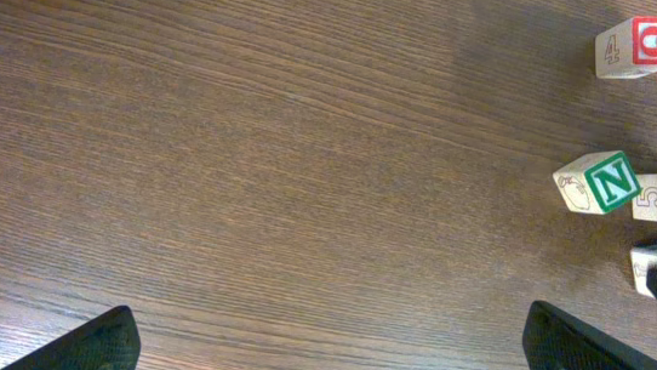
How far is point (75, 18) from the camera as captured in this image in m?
0.250

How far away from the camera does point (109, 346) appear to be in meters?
0.084

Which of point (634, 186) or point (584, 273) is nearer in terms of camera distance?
point (634, 186)

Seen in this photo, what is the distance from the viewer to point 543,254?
0.864ft

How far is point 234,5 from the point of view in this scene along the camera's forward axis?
25.5cm

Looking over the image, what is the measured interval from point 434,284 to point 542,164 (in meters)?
0.110

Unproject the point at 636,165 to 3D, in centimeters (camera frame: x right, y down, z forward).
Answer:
(21.5, -1.4, 26.8)

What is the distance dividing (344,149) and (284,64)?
68mm

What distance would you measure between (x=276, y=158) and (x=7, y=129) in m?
0.168

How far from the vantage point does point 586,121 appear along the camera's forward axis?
0.266 meters

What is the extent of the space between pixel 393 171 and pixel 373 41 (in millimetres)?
87

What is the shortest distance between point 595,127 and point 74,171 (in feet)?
1.136

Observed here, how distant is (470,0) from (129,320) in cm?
27.3

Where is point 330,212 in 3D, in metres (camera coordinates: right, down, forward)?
(0.001, 0.018, 0.256)

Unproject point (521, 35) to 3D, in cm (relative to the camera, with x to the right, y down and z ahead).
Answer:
(13.2, -10.2, 26.5)

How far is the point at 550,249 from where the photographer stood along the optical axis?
10.38 inches

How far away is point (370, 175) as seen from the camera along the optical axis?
25.8 cm

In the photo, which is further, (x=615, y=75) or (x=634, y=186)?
(x=615, y=75)

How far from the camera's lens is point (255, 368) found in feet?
0.828

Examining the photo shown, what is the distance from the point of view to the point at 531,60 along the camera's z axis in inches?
10.43
